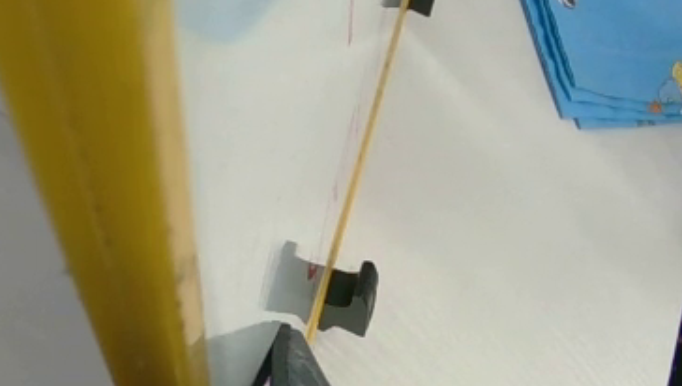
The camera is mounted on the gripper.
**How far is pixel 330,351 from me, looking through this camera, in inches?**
Approximately 11.2 inches.

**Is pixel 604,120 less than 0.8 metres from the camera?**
Yes

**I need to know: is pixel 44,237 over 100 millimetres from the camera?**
Yes

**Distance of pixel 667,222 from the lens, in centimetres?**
Somewhere near 48.3 centimetres.

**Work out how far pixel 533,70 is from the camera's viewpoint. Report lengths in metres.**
Pixel 533,70 sits about 0.436 metres away.

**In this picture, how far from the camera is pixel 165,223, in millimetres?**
Approximately 65 millimetres.

